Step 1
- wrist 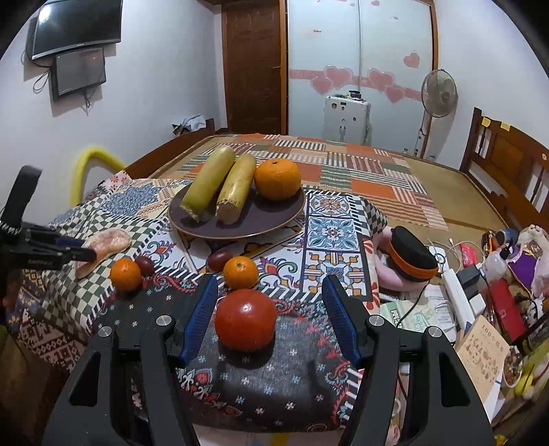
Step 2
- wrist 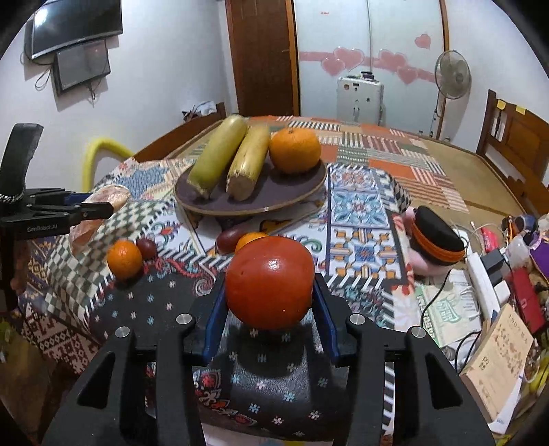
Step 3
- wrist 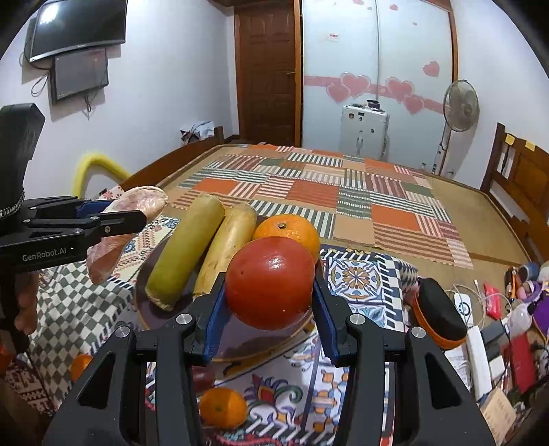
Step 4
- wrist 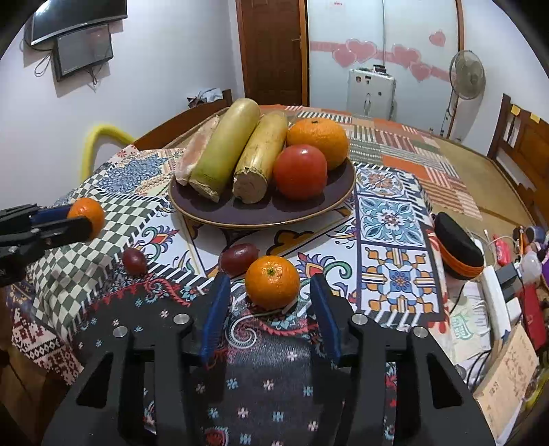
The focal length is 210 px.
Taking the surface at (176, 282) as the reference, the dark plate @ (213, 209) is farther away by 4 centimeters.
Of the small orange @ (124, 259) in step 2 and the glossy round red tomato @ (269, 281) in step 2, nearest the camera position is the glossy round red tomato.
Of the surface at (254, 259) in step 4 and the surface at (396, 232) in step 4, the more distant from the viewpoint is the surface at (396, 232) in step 4.
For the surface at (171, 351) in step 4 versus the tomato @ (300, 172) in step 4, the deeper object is the tomato @ (300, 172) in step 4.
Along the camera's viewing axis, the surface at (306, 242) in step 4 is 17 centimeters out.
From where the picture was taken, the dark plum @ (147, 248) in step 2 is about 18 centimeters away.
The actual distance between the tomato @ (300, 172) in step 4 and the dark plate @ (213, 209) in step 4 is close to 8 centimeters.
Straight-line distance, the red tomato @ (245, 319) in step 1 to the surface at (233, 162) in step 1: 22 centimeters.
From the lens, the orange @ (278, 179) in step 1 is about 27 centimeters away.
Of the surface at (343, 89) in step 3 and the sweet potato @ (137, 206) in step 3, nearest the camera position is the sweet potato @ (137, 206) in step 3.
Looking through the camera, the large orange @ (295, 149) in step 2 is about 23 centimeters away.
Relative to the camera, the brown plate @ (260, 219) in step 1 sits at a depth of 27 centimeters.
